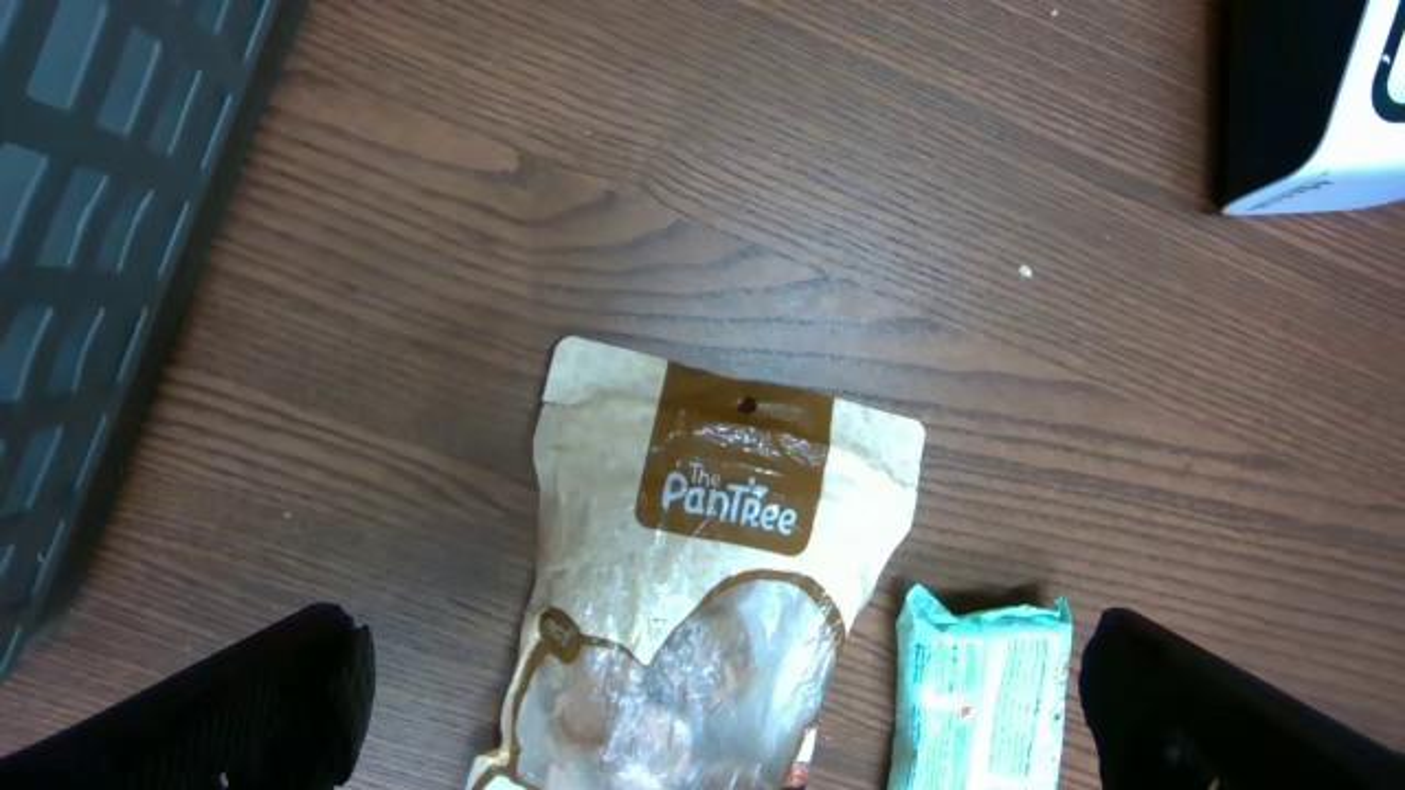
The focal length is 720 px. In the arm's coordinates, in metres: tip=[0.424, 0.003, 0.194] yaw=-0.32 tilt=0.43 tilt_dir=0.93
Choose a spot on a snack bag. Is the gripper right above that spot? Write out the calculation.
Snack bag: pixel (729, 486)
Where the gripper would land: (636, 463)
Offset right in the picture ~ 0.034 m
Offset up in the picture ~ -0.009 m
Picture right, in the arm's axes = (cos(yaw), sin(yaw)) = (cos(-0.32), sin(-0.32)) = (0.949, -0.315)
Picture up, in the arm's axes = (-sin(yaw), cos(yaw)) = (0.315, 0.949)
Move = offset right * picture right + offset up * picture up = 0.034 * (0.949, -0.315) + (-0.009) * (0.315, 0.949) = (0.029, -0.019) m
Target = tip + move = (0.424, 0.003) + (0.029, -0.019) = (0.453, -0.016) m
Length of the move = sqrt(0.029**2 + (-0.019)**2) = 0.035 m
Lined up (within 0.02 m)? 0.035 >= 0.02, so no
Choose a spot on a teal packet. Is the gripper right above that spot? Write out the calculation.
Teal packet: pixel (982, 661)
Where the gripper would land: (636, 463)
Offset right in the picture ~ 0.140 m
Offset up in the picture ~ -0.082 m
Picture right, in the arm's axes = (cos(yaw), sin(yaw)) = (cos(-0.32), sin(-0.32)) = (0.949, -0.315)
Picture up, in the arm's axes = (-sin(yaw), cos(yaw)) = (0.315, 0.949)
Move = offset right * picture right + offset up * picture up = 0.140 * (0.949, -0.315) + (-0.082) * (0.315, 0.949) = (0.107, -0.122) m
Target = tip + move = (0.424, 0.003) + (0.107, -0.122) = (0.531, -0.119) m
Length of the move = sqrt(0.107**2 + (-0.122)**2) = 0.162 m
Lined up (within 0.02 m)? 0.162 >= 0.02, so no
